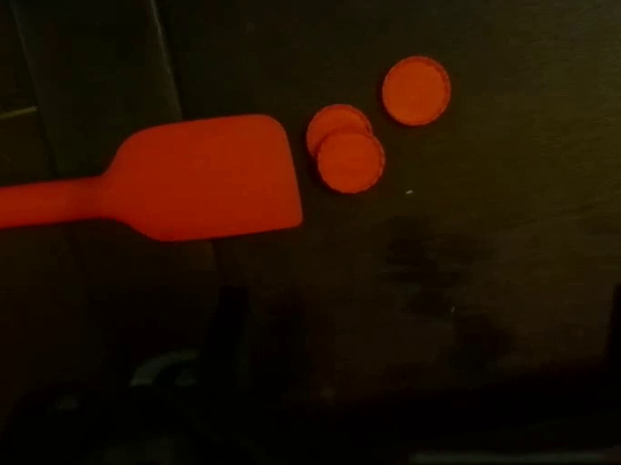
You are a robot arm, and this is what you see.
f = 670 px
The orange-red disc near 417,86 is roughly 3 cm across.
